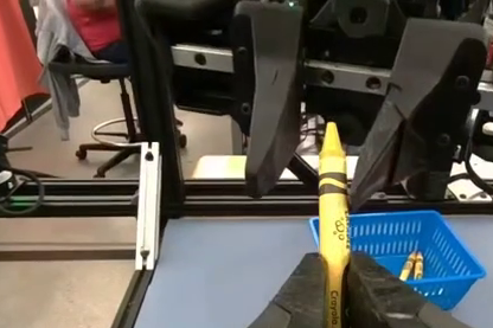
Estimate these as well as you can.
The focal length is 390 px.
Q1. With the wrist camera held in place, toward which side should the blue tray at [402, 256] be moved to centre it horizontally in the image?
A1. left

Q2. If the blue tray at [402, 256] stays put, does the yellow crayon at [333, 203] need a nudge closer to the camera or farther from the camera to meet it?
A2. farther

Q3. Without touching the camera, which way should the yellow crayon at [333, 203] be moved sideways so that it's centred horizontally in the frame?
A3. left

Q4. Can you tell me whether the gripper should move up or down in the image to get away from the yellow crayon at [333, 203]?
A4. down

